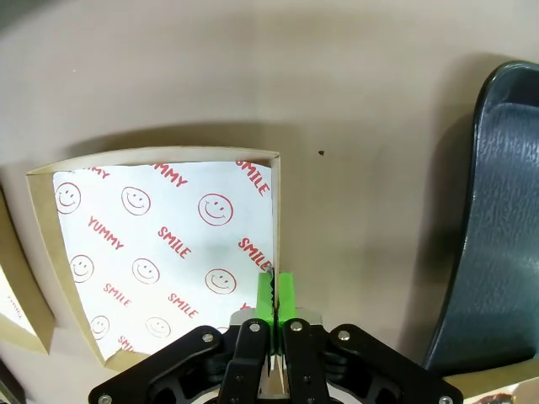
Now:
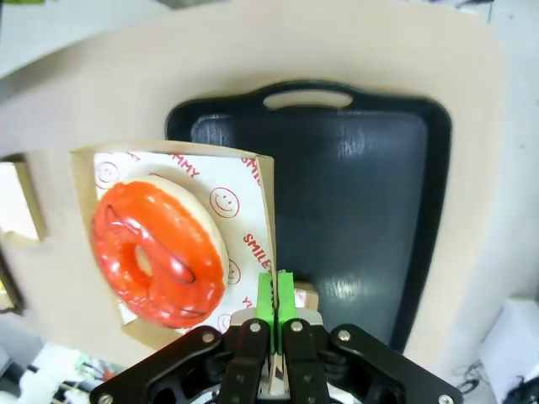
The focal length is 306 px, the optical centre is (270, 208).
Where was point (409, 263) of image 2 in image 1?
out of view
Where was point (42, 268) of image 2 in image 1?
[52, 367]
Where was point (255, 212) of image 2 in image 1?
moved
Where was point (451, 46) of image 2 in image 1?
out of view
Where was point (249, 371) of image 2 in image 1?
on the gripper
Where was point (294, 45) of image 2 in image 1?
out of view
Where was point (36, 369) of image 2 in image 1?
out of view
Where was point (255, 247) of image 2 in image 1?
moved
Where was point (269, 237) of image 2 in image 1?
moved
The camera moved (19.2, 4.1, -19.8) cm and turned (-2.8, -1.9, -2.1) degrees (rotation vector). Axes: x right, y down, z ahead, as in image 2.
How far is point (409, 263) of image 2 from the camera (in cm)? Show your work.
In image 1: out of view, so can't triangulate
Depth by eye ~ 34.6 cm
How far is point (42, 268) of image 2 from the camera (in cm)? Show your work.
In image 1: (52, 367)
Lens distortion: too large to triangulate
Depth by eye ~ 45.2 cm
